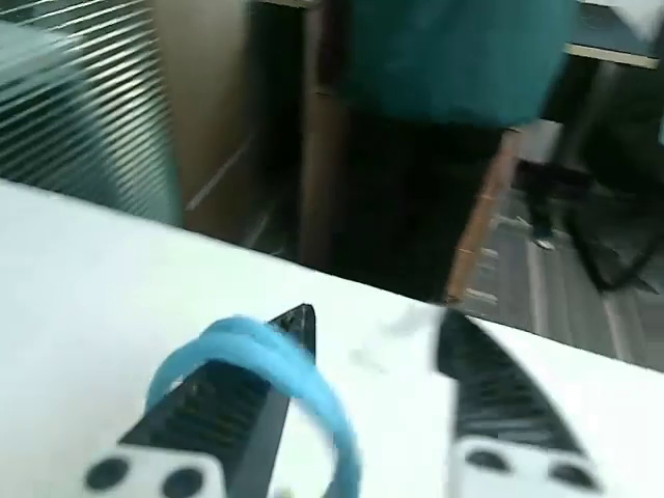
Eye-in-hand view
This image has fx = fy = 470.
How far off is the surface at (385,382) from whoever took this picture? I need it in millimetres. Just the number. 422
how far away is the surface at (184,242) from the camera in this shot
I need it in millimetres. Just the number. 533
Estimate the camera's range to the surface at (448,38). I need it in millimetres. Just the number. 768
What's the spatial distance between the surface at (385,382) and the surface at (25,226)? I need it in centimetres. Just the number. 43.1
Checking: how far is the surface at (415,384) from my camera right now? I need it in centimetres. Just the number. 42.4
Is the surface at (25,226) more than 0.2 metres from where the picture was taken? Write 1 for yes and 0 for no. 1
